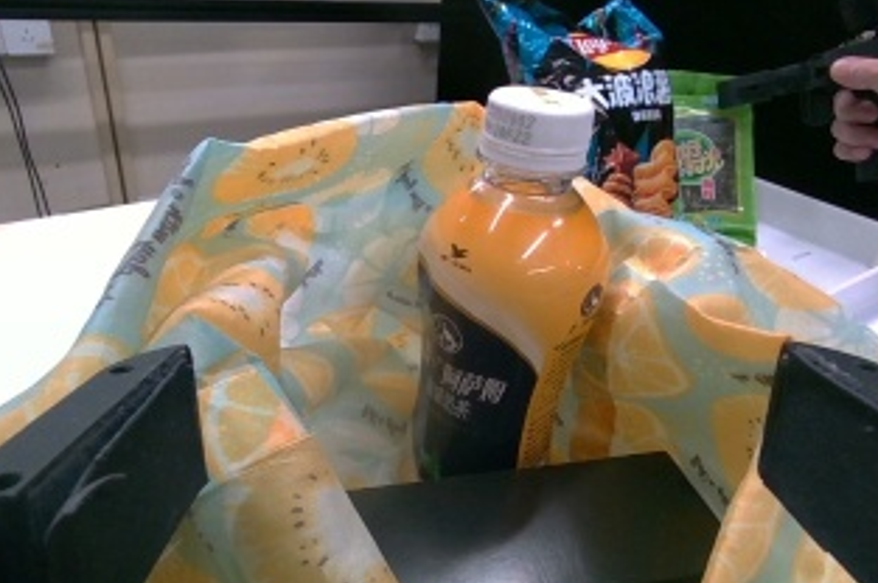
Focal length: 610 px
(1) How wide is the white cap seen at (537, 127), for grasping purposes? No need to be exact.
Solution: 3 cm
(2) Grasp planning: width of the orange drink bottle seen at (514, 245)?
[A] 6 cm [B] 9 cm
Solution: [A] 6 cm
